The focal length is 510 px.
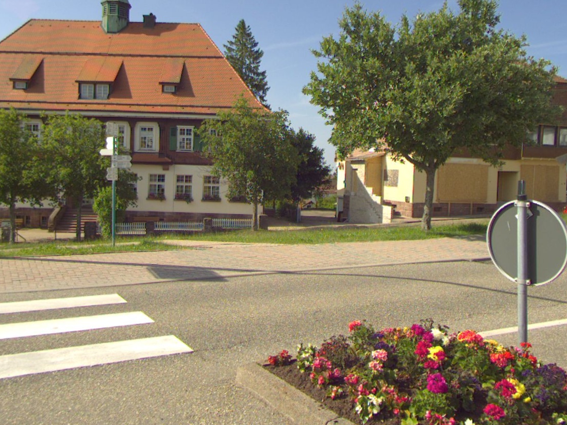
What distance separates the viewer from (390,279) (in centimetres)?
821

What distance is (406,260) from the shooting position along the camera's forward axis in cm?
1015

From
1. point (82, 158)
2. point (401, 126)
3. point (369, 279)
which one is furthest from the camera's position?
point (82, 158)

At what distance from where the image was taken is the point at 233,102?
31468 millimetres

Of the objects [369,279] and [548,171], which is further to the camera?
[548,171]

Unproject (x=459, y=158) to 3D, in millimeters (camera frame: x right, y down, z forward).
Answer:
(13100, -3927, 39388)

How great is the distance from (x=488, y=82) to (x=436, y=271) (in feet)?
19.3

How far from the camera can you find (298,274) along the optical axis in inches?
331

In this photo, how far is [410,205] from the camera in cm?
3816

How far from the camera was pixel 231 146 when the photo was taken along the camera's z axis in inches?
1170

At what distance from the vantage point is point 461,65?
12.3 m

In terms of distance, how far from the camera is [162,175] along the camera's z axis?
38187 mm

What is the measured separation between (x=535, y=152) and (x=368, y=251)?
116 feet

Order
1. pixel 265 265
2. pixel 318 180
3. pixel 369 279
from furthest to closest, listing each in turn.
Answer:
pixel 318 180, pixel 265 265, pixel 369 279

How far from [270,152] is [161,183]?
11.2 m

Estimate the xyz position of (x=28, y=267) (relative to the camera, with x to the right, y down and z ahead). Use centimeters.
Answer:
(-402, 84, 772)

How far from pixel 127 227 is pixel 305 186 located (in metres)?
38.6

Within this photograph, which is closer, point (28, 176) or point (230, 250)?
point (230, 250)

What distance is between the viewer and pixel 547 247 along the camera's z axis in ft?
12.5

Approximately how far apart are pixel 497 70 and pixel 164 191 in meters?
29.4

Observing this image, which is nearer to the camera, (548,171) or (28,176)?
(28,176)

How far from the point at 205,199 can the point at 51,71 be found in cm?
1623

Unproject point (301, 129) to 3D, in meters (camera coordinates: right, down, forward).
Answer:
(2.30, -10.87, 68.73)
